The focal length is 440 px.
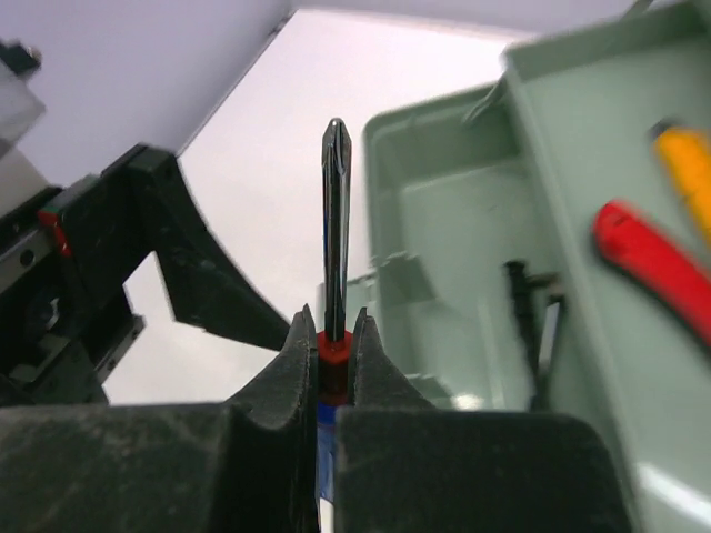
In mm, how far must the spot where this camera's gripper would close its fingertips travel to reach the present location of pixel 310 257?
380

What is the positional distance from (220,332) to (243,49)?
68.8 centimetres

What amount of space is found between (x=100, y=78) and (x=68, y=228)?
0.57 metres

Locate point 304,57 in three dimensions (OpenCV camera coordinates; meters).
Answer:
(-0.086, -0.339, 0.693)

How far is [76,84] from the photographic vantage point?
0.58m

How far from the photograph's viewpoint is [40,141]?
0.57m

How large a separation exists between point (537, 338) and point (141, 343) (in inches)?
18.18

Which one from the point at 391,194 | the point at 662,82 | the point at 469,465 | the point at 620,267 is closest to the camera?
the point at 469,465

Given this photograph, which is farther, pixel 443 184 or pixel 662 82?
pixel 443 184

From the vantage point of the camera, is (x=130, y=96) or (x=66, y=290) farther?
(x=130, y=96)

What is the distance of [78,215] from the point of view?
6.40 inches

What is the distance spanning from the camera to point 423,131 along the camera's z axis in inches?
17.67

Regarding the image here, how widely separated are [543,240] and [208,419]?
17.88 inches

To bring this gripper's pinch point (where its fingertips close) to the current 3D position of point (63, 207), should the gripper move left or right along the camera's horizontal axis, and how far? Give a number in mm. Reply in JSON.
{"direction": "left", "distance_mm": 101}

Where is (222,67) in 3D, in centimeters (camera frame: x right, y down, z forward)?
(-23.4, -34.8, 74.7)

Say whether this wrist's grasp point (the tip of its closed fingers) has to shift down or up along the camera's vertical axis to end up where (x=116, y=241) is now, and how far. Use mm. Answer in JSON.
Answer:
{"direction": "up", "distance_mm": 31}

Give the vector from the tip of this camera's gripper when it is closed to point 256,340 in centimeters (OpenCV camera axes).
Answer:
(-4.9, 1.9, 8.8)

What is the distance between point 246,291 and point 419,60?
520mm

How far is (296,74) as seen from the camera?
2.234 feet

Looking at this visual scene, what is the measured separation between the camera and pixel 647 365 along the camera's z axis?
259 mm

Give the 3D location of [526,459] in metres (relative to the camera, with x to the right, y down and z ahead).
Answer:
(0.012, 0.014, 0.032)

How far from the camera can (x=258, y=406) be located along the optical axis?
0.08 m

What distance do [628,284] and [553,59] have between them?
0.652ft

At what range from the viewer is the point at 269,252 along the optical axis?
1.790 feet

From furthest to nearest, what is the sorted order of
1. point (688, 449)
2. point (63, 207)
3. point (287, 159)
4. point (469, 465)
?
point (287, 159) > point (688, 449) > point (63, 207) > point (469, 465)

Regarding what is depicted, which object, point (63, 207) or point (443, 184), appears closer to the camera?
point (63, 207)

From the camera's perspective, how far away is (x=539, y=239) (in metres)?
0.44
